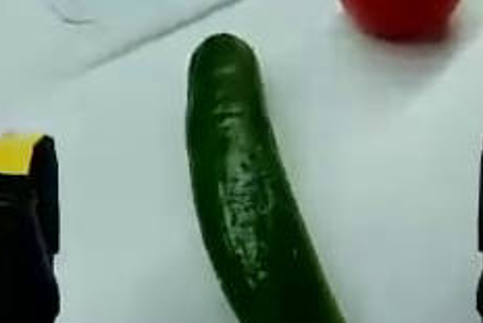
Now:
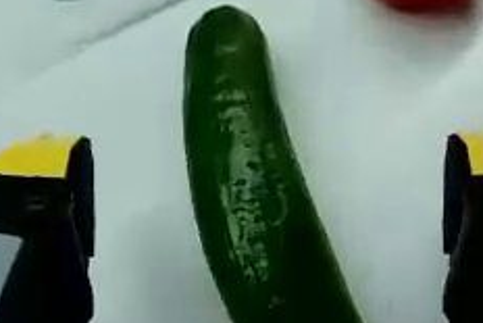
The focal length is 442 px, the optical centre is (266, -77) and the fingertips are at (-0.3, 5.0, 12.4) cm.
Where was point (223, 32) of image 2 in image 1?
[221, 56]
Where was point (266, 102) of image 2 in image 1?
[257, 115]
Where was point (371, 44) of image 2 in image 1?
[353, 68]
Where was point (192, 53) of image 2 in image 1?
[194, 74]
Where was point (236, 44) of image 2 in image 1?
[233, 66]
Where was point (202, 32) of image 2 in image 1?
[203, 56]
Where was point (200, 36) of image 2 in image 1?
[201, 59]
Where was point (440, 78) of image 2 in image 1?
[414, 99]
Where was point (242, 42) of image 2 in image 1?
[238, 65]
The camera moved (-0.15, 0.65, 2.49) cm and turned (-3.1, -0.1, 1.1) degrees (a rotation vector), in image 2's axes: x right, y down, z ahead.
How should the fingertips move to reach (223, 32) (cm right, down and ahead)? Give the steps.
Same point in image 1: (221, 56)
Lens distortion: small
Corrected for the turn = (221, 56) rotated by (3.1, 0.1, -1.1) degrees = (225, 31)
Parallax in x = 225 - 223 = 2 px, too small to triangulate
Depth by eye ≈ 15.6 cm
Right of the camera = (x - centre x) * depth / focal length = (223 - 266) * 15.6 / 442 = -1.5 cm
Down from the camera = (y - centre y) * depth / focal length = (32 - (-77)) * 15.6 / 442 = 3.8 cm
Offset = (right, down, depth) - fingertips = (-1.5, 3.8, 15.6) - (-0.3, 5.0, 12.4) = (-1.2, -1.2, 3.2) cm
Between the fingers? no
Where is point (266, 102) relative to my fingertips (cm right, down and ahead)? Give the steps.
Same point in image 1: (257, 115)
Lens distortion: too large to triangulate
Depth by eye ≈ 12.9 cm
Right of the camera ≈ 0.0 cm
Down from the camera ≈ 5.6 cm
Offset = (right, down, depth) - fingertips = (0.0, 5.6, 12.9) - (-0.3, 5.0, 12.4) = (0.3, 0.6, 0.5) cm
Between the fingers? yes
